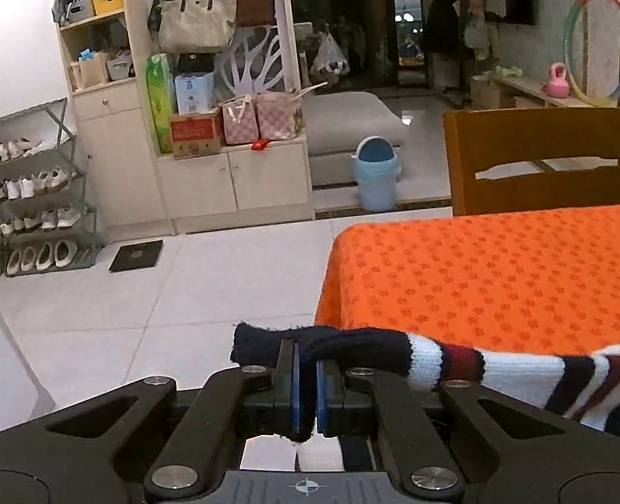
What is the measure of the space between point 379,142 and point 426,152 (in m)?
0.952

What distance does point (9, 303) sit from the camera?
1976 mm

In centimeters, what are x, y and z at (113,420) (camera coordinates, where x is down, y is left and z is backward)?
(3.3, 3.9, -7.7)

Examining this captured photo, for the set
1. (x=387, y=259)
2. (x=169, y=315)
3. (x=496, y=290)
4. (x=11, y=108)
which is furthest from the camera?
(x=11, y=108)

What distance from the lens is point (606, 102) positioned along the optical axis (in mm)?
2477

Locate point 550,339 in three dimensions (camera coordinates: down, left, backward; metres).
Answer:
(0.083, -0.228, -0.372)

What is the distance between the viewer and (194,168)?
223.7cm

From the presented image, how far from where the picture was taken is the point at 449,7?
4.176 meters

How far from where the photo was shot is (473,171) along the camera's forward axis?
0.662m

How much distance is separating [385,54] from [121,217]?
3.619 meters

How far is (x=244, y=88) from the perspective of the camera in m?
2.301

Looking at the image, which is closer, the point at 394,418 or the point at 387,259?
the point at 394,418

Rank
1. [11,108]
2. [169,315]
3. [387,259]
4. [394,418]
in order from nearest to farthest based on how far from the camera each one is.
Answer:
[394,418], [387,259], [169,315], [11,108]

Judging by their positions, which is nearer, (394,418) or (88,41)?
(394,418)

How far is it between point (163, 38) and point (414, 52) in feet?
11.460

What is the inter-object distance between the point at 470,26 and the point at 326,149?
2.864 meters

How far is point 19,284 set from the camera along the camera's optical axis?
2130 mm

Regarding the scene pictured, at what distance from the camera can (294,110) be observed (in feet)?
7.105

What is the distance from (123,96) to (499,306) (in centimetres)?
214.4

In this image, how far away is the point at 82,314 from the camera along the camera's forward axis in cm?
183.0

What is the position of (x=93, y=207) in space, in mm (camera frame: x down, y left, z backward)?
(-246, 1218, -2287)

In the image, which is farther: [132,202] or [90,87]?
[132,202]

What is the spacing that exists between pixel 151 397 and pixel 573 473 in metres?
0.081
